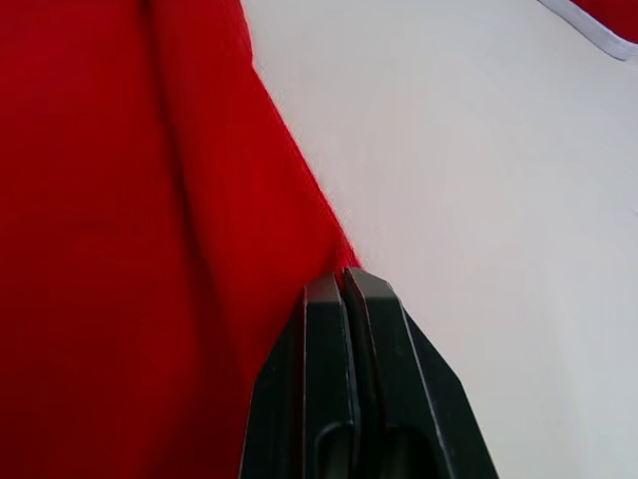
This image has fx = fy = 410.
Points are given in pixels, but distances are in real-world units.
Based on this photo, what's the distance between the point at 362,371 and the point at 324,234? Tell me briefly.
About 0.053 m, straight-line.
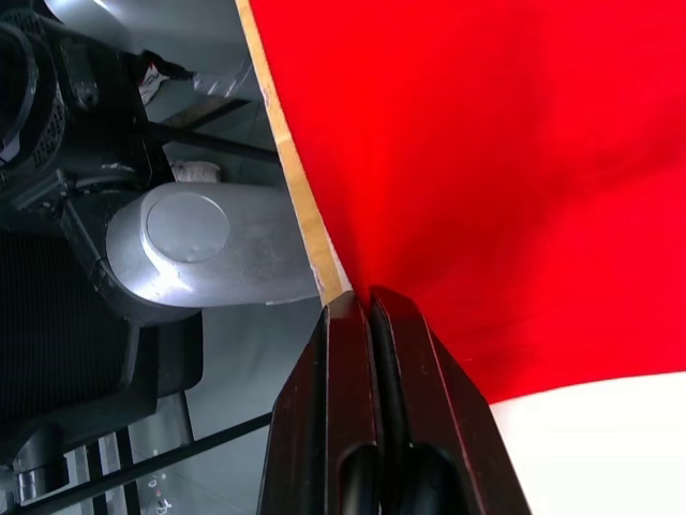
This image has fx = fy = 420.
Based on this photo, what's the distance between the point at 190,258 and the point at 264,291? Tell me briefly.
About 0.069 m, straight-line.
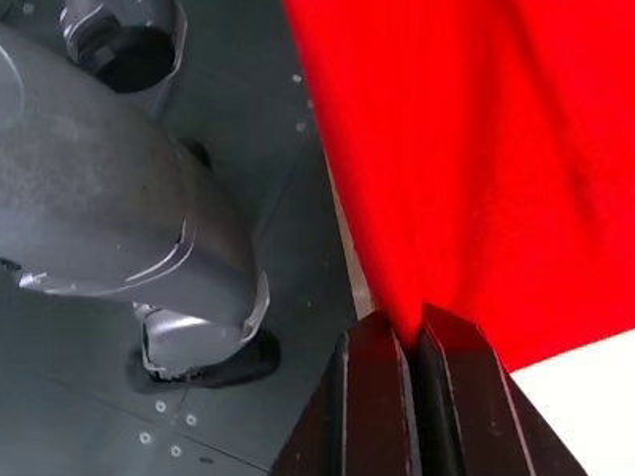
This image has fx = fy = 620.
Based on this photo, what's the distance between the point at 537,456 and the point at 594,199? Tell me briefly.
About 0.063 m, straight-line.
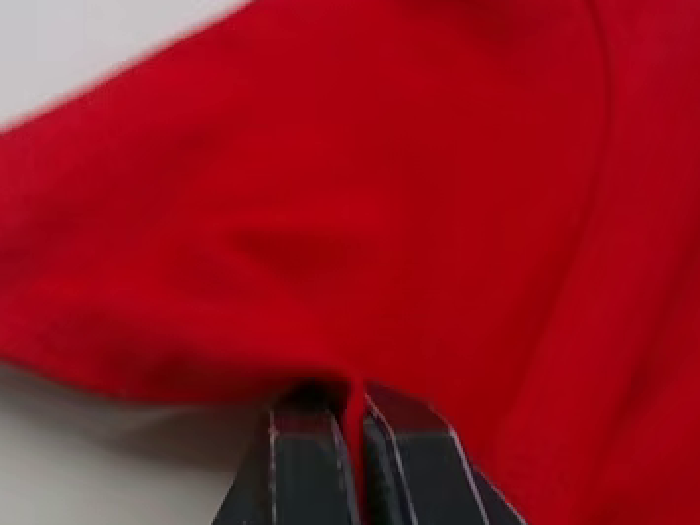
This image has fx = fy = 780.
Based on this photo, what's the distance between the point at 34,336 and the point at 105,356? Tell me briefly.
About 0.010 m, straight-line.
